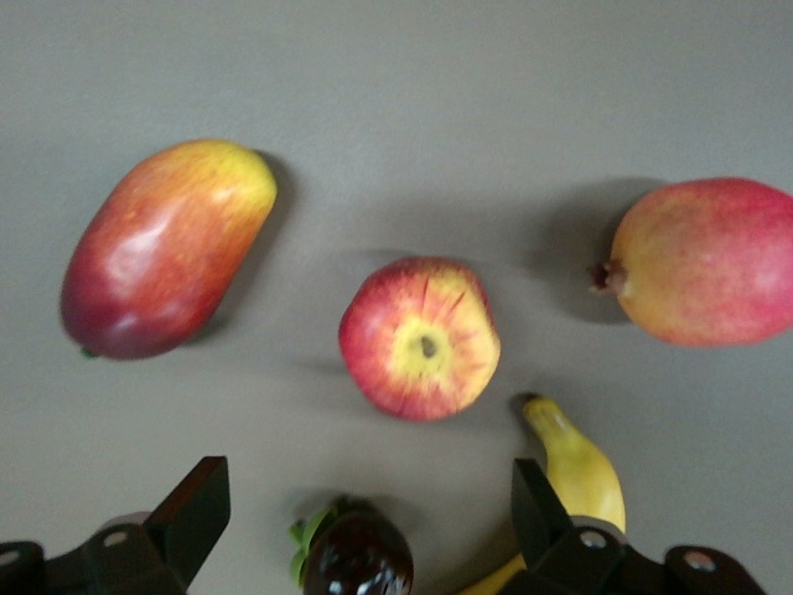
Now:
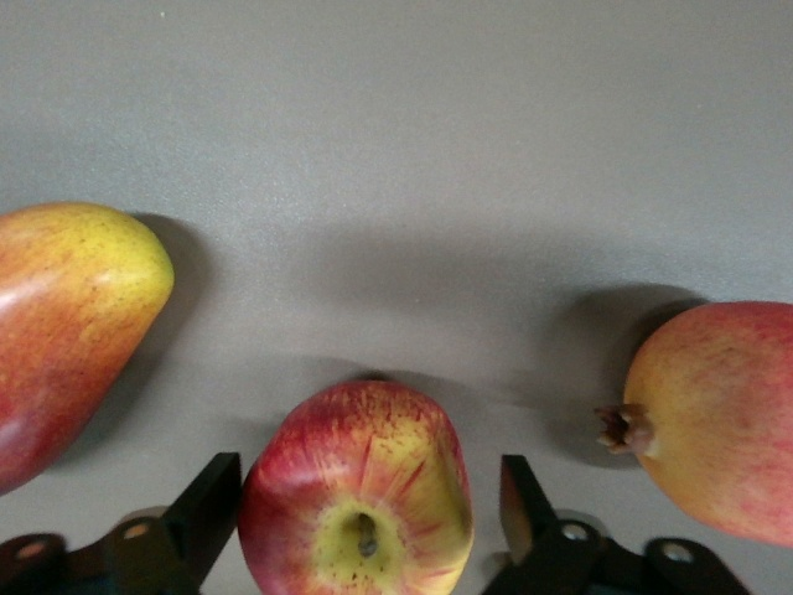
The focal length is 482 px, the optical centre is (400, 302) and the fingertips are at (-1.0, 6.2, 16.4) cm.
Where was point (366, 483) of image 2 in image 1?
[426, 307]
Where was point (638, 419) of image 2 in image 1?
[616, 268]
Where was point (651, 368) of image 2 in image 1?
[624, 230]
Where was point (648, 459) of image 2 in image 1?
[624, 298]
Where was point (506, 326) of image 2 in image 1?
[518, 219]
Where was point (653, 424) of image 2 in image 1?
[626, 269]
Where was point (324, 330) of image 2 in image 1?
[384, 229]
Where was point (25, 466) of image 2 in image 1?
[192, 321]
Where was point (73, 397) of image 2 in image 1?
[219, 273]
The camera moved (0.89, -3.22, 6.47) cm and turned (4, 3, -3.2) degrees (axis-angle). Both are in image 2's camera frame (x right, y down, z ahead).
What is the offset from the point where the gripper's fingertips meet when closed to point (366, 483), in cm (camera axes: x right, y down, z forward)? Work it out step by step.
In image 1: (426, 307)
Lens distortion: small
Corrected for the turn = (426, 307) rotated by (-4, -3, 3.2) degrees = (400, 341)
Parallax in y = 341 - 483 = -142 px
Pixels from centre = 341 - 302 = 39 px
Depth = (focal length · move down - pixels from centre · move ahead) / parallax = (482 · (-3.22) - 39 · 6.47) / (-142) = (-1552.04 - 252.33) / (-142) = -1804.37 / (-142) = 12.7 cm
Right of the camera = (x - centre x) · depth / focal length = (366 - 400) · 12.7 / 482 = -0.9 cm
Down from the camera = (y - centre y) · depth / focal length = (483 - 302) · 12.7 / 482 = 4.8 cm
Offset = (right, down, depth) - fingertips = (-0.9, 4.8, 12.7) - (-1.0, 6.2, 16.4) = (0.1, -1.4, -3.7) cm
Between the fingers? maybe
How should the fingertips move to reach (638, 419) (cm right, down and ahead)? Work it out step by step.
In image 1: (616, 268)
Lens distortion: small
Corrected for the turn = (616, 268) rotated by (-4, -3, 3.2) degrees = (587, 313)
Parallax in y = 313 - 419 = -106 px
Pixels from centre = 313 - 302 = 11 px
Depth = (focal length · move down - pixels from centre · move ahead) / parallax = (482 · (-3.22) - 11 · 6.47) / (-106) = (-1552.04 - 71.17) / (-106) = -1623.21 / (-106) = 15.3 cm
Right of the camera = (x - centre x) · depth / focal length = (638 - 400) · 15.3 / 482 = 7.6 cm
Down from the camera = (y - centre y) · depth / focal length = (419 - 302) · 15.3 / 482 = 3.7 cm
Offset = (right, down, depth) - fingertips = (7.6, 3.7, 15.3) - (-1.0, 6.2, 16.4) = (8.6, -2.5, -1.1) cm
Between the fingers? no
